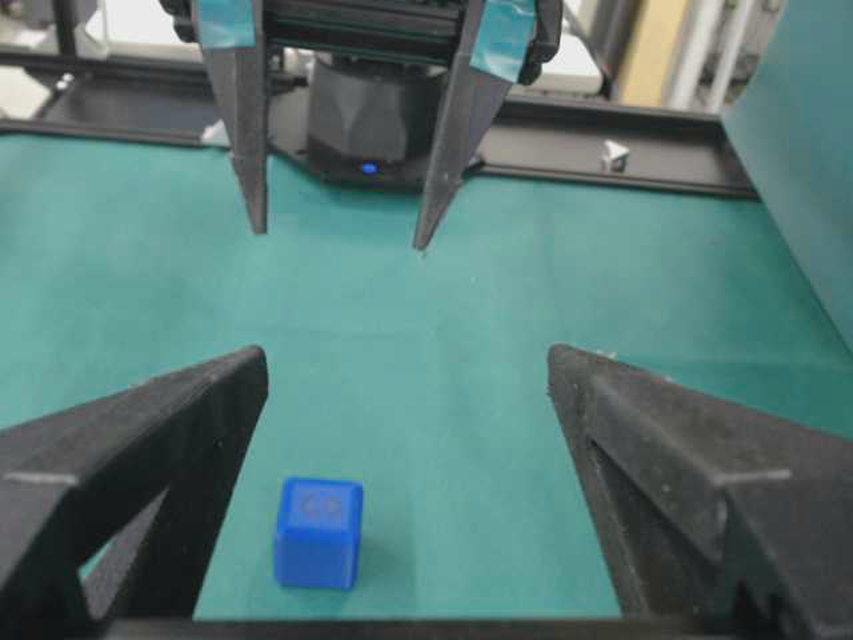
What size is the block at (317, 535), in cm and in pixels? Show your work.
Physical size: about 5.1 cm
Edge pixels: (315, 587), (320, 479)
Size in pixels = sqrt((320 - 315)^2 + (587 - 479)^2) = 108 px
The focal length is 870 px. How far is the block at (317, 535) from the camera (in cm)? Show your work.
Depth = focal length * physical size / size in pixels = 870 * 5.1 / 108 = 41.1 cm
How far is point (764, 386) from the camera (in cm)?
58.7
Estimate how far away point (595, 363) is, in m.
0.135
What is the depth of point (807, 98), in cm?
70.5
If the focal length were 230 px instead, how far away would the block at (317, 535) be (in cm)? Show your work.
Depth = focal length * physical size / size in pixels = 230 * 5.1 / 108 = 10.9 cm
